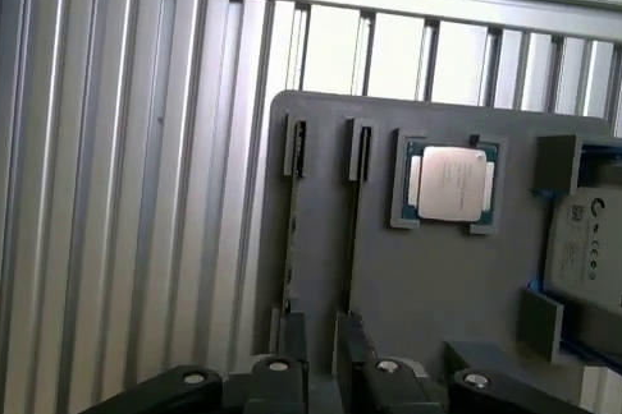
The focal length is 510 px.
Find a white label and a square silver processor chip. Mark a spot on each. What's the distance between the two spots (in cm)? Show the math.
White label: pixel (620, 244), depth: about 24.4 cm
Square silver processor chip: pixel (452, 171), depth: about 29.2 cm
Gap in the image plane: about 7.6 cm
Depth gap = 29.2 - 24.4 = 4.8 cm
Straight-line distance = sqrt(gap in the image plane^2 + depth gap^2) = sqrt(7.6^2 + 4.8^2) = 9.0 cm
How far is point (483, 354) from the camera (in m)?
0.292
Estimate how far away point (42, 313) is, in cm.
30.6
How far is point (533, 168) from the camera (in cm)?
30.7
